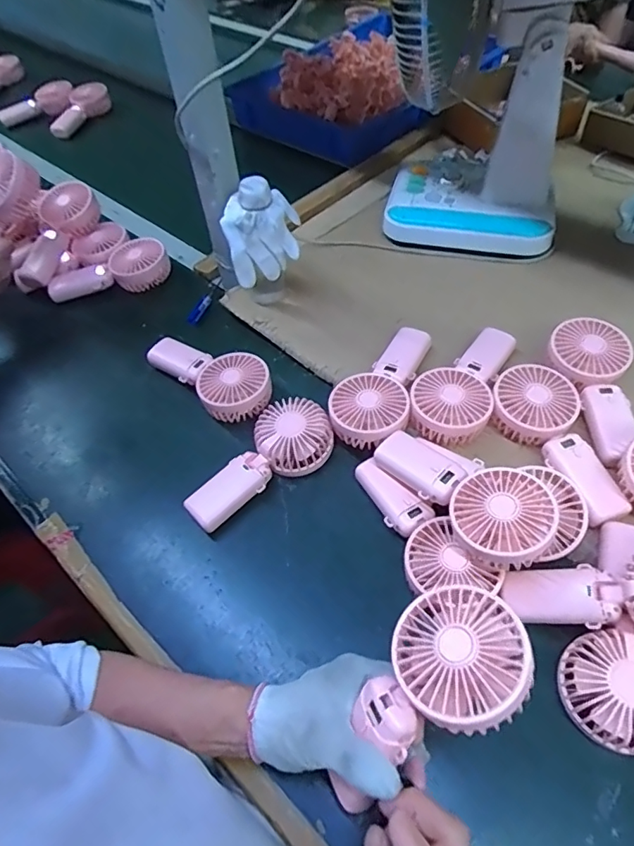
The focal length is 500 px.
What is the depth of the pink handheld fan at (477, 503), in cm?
47.8
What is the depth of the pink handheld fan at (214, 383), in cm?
65.8
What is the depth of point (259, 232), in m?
0.632
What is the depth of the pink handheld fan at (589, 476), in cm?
53.8
